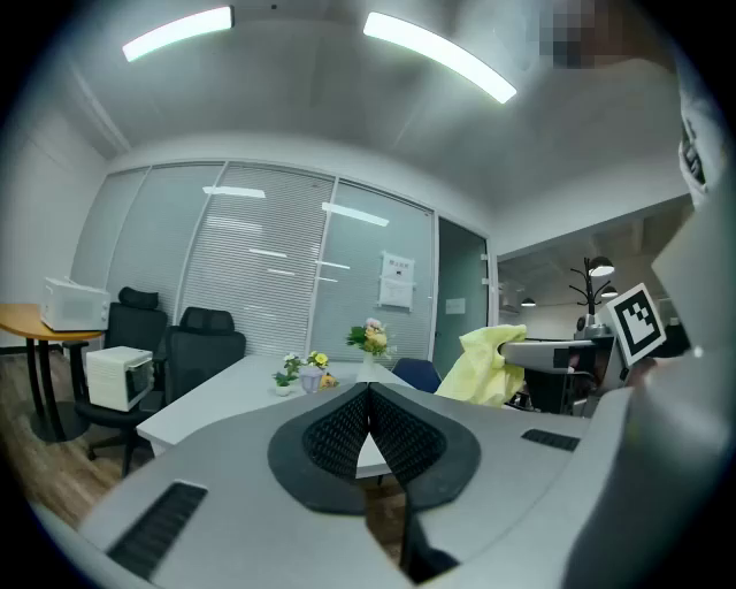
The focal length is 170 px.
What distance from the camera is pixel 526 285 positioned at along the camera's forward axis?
188.8cm

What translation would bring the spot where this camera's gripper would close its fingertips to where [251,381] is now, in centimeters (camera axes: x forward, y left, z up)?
(55.5, 54.8, -34.4)

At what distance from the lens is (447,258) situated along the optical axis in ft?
7.046

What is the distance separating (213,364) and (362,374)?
0.925 m

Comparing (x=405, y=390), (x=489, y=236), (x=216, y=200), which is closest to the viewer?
(x=405, y=390)

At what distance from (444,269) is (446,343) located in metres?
1.018

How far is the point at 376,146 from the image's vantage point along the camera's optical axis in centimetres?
170.9

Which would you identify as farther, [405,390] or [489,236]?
[489,236]

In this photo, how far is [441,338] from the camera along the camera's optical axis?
7.561ft

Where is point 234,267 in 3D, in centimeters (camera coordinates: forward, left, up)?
(114.3, 104.2, 22.0)

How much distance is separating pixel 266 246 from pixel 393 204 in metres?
1.284

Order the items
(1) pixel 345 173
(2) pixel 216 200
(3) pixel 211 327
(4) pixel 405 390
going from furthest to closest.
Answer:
(1) pixel 345 173, (2) pixel 216 200, (3) pixel 211 327, (4) pixel 405 390

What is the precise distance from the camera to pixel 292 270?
1.289 metres

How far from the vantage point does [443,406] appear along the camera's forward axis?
0.075 m

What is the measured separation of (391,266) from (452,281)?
121.8cm

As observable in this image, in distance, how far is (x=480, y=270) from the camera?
2.097m

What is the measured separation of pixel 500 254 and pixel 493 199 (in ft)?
3.357

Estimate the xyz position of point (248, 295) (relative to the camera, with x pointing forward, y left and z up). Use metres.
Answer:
(1.161, 0.900, 0.004)

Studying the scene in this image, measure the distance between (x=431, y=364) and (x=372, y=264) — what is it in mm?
1004

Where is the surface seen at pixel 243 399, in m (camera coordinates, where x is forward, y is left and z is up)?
(0.496, 0.457, -0.382)

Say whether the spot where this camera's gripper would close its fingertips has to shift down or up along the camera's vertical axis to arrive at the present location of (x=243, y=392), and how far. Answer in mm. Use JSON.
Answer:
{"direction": "down", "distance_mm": 331}

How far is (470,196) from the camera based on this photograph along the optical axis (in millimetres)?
2086

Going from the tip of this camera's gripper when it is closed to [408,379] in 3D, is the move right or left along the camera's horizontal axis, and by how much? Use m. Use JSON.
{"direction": "right", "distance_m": 0.297}

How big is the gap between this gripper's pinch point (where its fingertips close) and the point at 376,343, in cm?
67.5

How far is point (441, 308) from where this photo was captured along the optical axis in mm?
2380

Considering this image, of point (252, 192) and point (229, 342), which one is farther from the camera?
point (252, 192)
